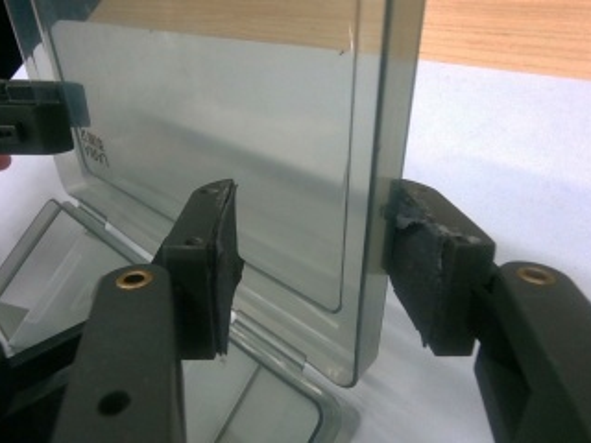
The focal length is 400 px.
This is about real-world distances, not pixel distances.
**What's the spatial distance between the spot at (x=551, y=148) and the spot at (x=392, y=410)?**
115 millimetres.

**What's the camera depth reading for the spot at (x=322, y=383)?**
155 millimetres.

**The spot at (x=87, y=371) from the spot at (x=501, y=163), distance?**
161 millimetres.

**depth check: the spot at (x=501, y=163) vs the spot at (x=87, y=371), which is farther**
The spot at (x=501, y=163).

**Distance, the spot at (x=379, y=425) to the spot at (x=19, y=209)?**
314 millimetres.

**For this image, determine the depth of the spot at (x=379, y=425).**
142 millimetres.

**The spot at (x=392, y=410) is it farther from camera than the spot at (x=19, y=209)?**
No.

